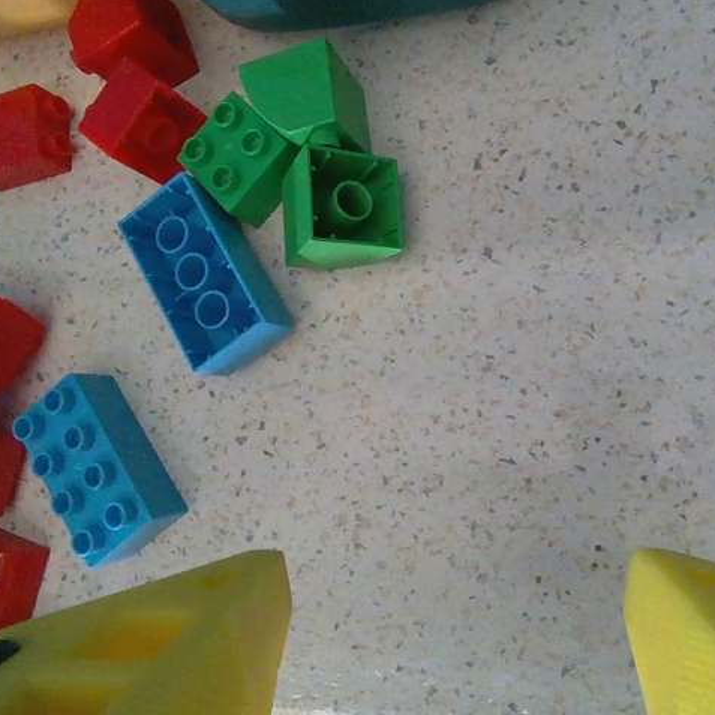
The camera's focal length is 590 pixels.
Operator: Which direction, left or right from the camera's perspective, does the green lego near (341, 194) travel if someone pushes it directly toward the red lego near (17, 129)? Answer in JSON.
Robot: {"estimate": "left"}
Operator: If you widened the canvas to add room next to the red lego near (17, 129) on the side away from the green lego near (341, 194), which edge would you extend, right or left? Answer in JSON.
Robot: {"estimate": "left"}
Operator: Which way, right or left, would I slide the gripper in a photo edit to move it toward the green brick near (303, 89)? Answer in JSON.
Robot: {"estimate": "left"}
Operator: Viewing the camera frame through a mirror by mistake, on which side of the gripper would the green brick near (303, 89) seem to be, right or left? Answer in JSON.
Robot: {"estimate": "right"}
